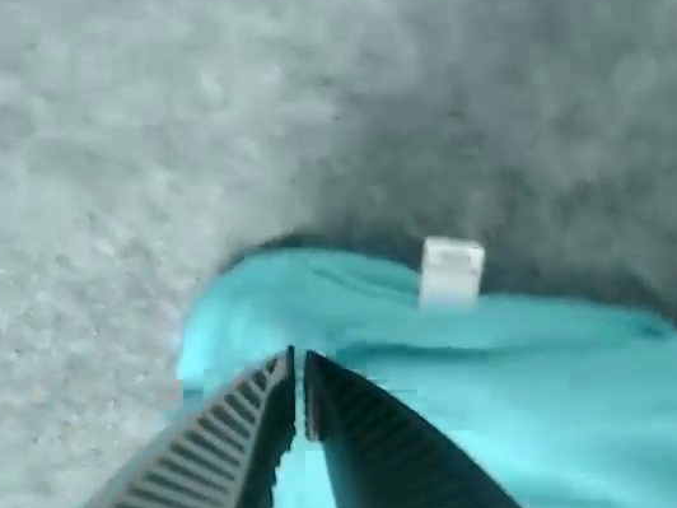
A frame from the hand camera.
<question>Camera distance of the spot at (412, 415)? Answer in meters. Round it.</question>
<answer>0.11</answer>
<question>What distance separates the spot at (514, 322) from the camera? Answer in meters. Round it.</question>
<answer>0.14</answer>
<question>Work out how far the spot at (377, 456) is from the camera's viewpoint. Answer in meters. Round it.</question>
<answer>0.10</answer>
